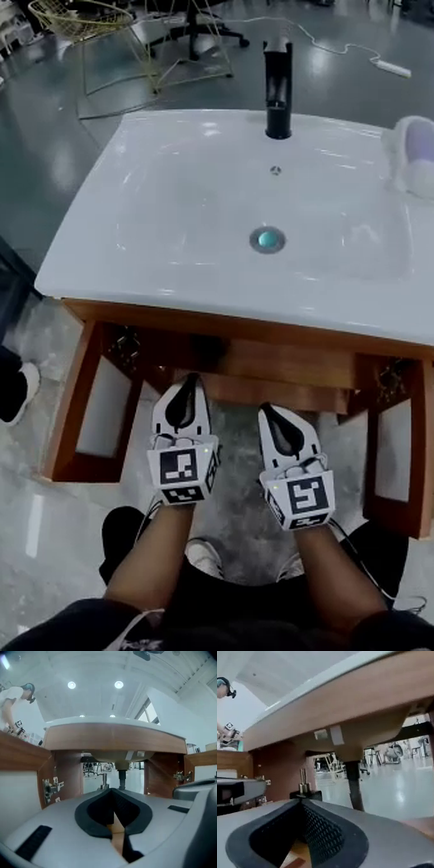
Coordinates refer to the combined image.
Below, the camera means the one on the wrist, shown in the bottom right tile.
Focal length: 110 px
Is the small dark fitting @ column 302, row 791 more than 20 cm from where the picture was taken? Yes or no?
Yes.
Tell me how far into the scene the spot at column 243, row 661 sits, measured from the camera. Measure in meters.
1.365 m.
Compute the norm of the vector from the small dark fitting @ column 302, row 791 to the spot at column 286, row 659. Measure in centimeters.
657.7 cm.
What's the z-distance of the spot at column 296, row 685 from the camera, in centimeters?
625.5 cm.
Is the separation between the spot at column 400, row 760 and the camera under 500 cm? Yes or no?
Yes.
